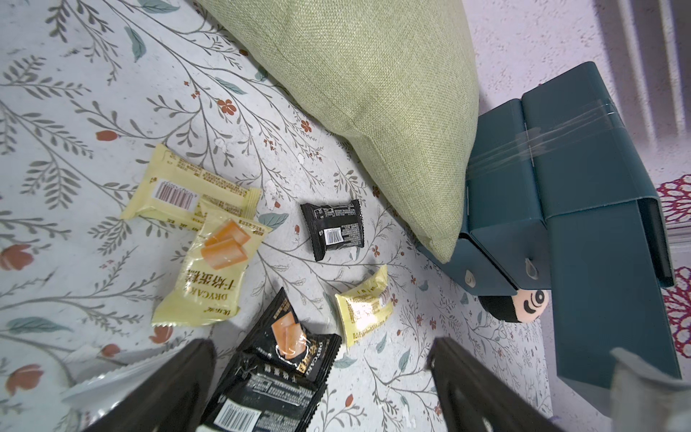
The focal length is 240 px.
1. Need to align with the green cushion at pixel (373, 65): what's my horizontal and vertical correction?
Right: 0.037 m, up: 0.101 m
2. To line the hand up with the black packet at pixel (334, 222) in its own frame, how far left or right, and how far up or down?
Right: 0.006 m, down: 0.031 m
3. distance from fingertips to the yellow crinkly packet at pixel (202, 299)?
Around 0.100 m
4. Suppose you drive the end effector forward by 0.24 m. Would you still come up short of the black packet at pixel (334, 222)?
No
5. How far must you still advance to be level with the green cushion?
Around 0.165 m
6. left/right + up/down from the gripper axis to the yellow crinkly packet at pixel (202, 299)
Left: 0.080 m, down: 0.027 m
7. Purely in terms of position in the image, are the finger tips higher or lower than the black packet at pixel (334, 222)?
Lower
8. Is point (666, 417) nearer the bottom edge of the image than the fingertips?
Yes
